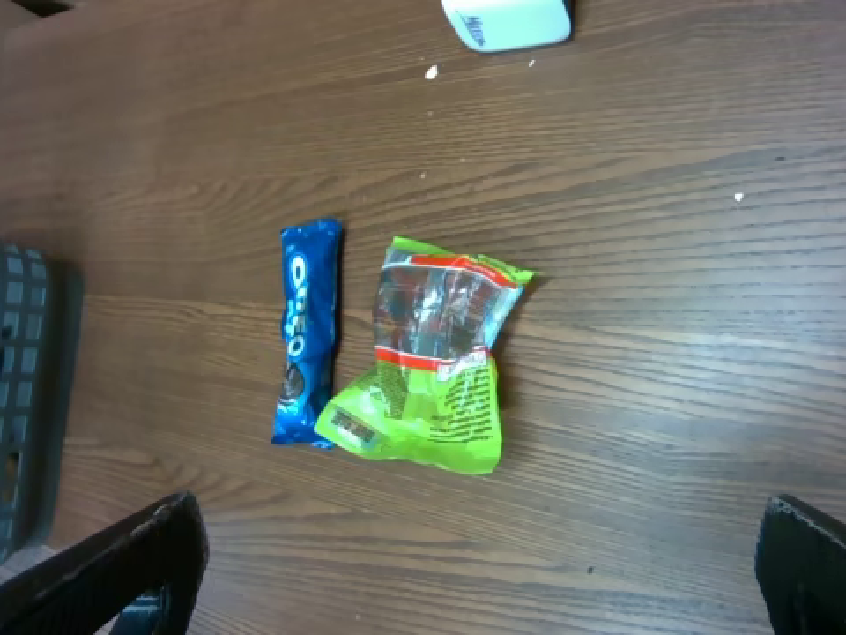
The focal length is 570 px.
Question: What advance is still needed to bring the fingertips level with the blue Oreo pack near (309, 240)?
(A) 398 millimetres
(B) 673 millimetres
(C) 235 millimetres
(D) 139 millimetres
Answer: (A) 398 millimetres

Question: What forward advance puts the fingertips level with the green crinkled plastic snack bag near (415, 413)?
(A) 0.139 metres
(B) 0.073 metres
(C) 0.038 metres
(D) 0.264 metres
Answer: (D) 0.264 metres

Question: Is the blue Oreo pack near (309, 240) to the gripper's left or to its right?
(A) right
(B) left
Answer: (B) left

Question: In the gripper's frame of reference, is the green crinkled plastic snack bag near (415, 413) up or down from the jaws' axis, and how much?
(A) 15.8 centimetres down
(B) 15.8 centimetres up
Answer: (A) 15.8 centimetres down

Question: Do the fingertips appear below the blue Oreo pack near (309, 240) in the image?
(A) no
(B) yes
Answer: (B) yes

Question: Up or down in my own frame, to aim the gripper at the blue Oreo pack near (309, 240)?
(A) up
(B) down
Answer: (B) down

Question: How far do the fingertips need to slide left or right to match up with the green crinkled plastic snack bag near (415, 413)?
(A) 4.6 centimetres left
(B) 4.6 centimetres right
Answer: (A) 4.6 centimetres left

